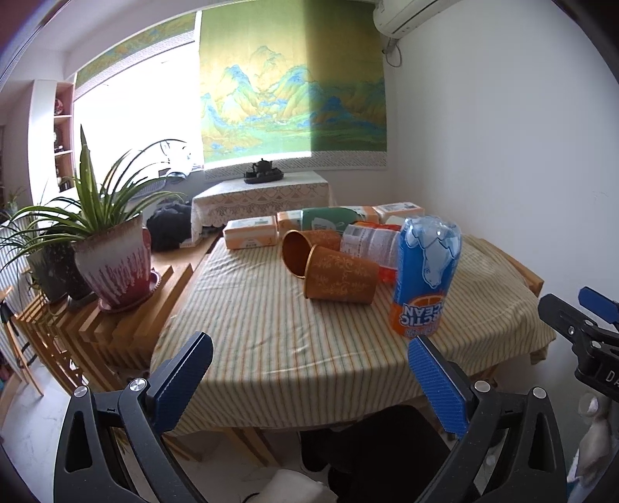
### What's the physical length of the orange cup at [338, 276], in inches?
about 3.7 in

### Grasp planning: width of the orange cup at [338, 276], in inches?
about 2.5 in

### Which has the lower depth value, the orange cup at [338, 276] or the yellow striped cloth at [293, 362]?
the yellow striped cloth

